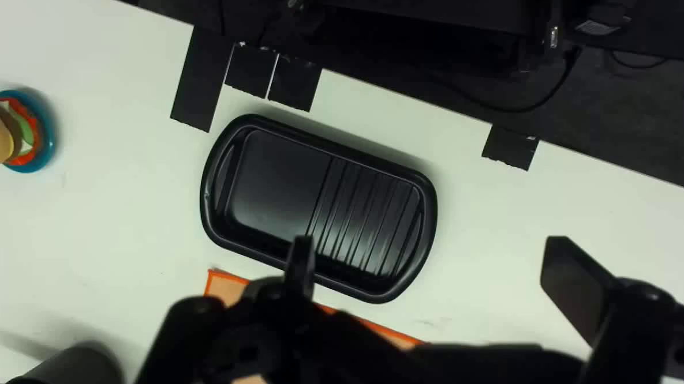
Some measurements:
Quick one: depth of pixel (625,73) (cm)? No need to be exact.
about 113 centimeters
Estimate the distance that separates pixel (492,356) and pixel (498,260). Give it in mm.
about 396 millimeters
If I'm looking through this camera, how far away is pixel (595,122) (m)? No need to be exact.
about 1.16 meters
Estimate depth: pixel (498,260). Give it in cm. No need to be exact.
about 46 centimeters
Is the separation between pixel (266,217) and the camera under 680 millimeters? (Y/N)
Y
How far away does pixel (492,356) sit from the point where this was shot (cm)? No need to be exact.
about 9 centimeters
